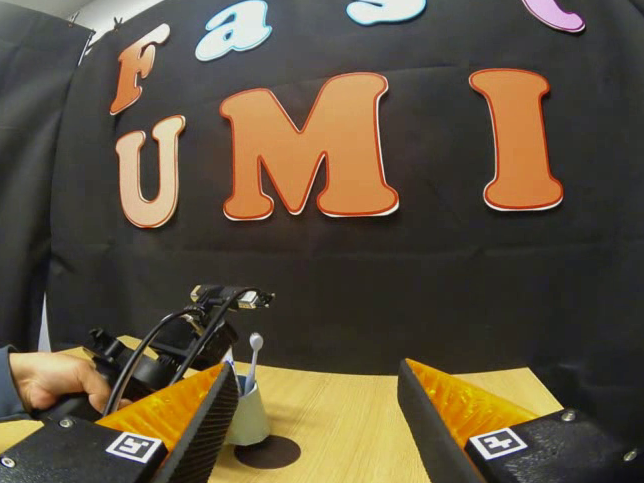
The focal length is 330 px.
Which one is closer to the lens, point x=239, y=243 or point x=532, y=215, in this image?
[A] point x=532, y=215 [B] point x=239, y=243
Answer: A
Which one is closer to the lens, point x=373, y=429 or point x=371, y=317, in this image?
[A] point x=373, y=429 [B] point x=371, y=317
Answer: A
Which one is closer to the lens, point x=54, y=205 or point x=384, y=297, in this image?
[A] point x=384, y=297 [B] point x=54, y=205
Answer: A
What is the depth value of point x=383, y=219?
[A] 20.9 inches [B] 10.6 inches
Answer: A
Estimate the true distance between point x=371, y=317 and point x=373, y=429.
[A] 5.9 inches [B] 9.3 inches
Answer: B
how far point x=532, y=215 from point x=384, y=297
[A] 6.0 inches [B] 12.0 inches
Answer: B
